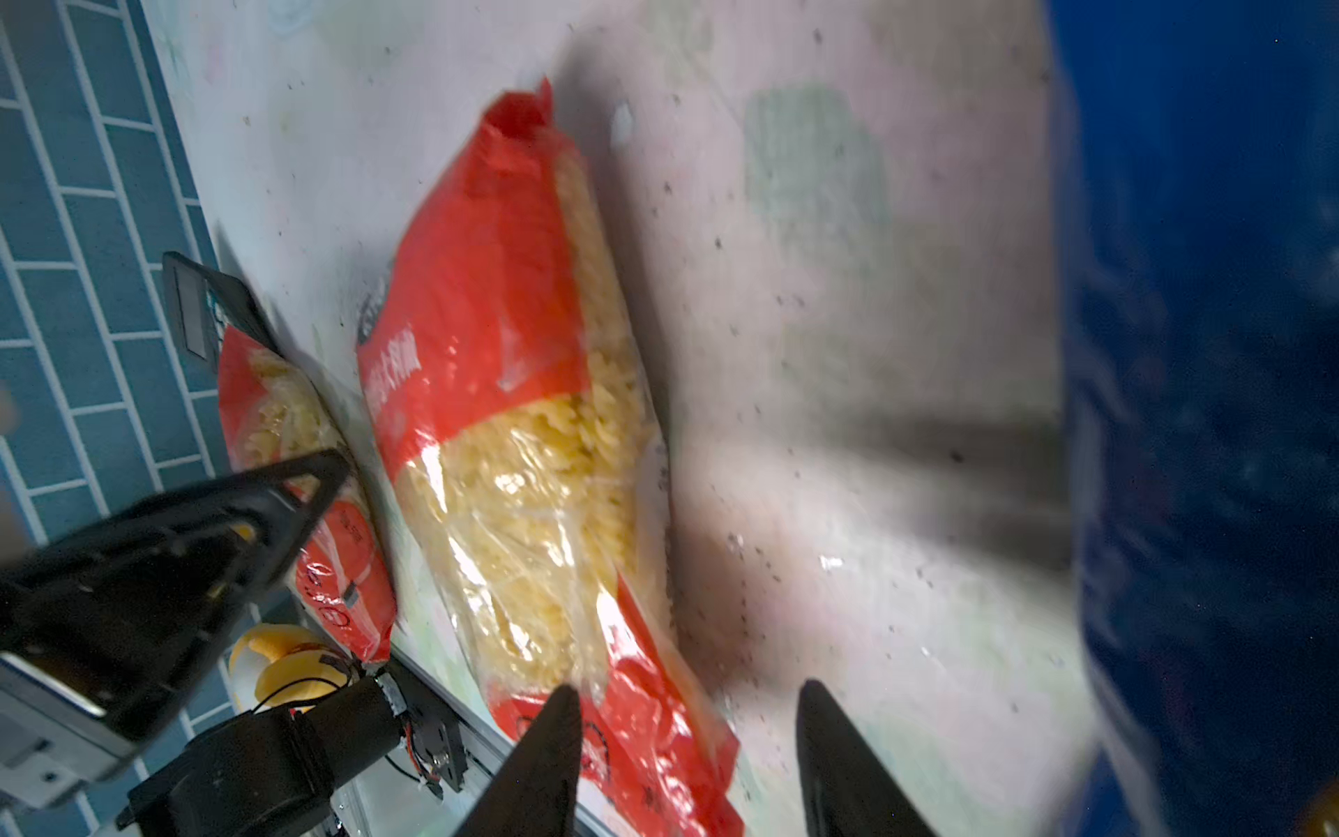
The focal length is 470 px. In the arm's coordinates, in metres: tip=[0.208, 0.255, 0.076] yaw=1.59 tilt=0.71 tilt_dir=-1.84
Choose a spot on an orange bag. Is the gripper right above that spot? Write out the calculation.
Orange bag: pixel (499, 364)
Where the gripper would land: (808, 569)
Error right in the picture ≈ -0.065 m
Error up in the picture ≈ 0.057 m
Picture right, in the arm's axes = (cos(yaw), sin(yaw)) = (cos(1.59), sin(1.59)) = (-0.019, 1.000)
Picture up, in the arm's axes = (-sin(yaw), cos(yaw)) = (-1.000, -0.019)
Move = error right × picture right + error up × picture up = -0.065 × (-0.019, 1.000) + 0.057 × (-1.000, -0.019) = (-0.056, -0.066) m
Target = tip + move = (0.208, 0.255) + (-0.056, -0.066) = (0.152, 0.189) m
Length of the move = √((-0.056)² + (-0.066)²) = 0.087 m
Lined up (within 0.02 m)? 0.087 ≥ 0.02, so no
